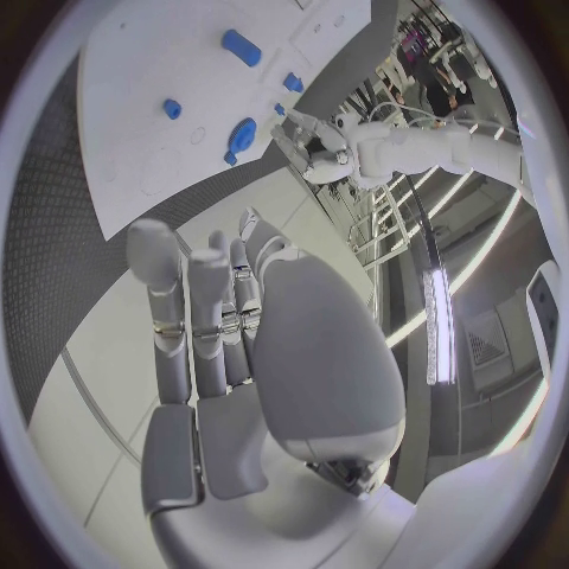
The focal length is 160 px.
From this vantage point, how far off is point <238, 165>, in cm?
about 33.6 cm
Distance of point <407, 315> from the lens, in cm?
about 169.2 cm
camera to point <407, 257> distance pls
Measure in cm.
about 212.3 cm
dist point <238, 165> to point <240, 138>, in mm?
about 116 mm
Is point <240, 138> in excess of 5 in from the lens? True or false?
true
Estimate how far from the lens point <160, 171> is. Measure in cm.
about 15.5 cm
